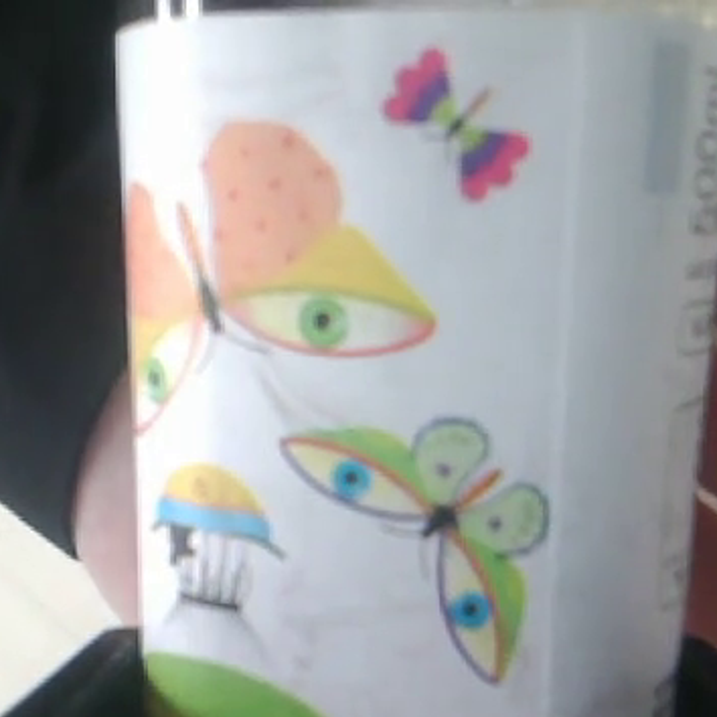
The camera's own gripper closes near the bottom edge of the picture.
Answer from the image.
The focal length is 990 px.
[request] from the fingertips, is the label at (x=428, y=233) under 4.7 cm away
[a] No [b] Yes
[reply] a
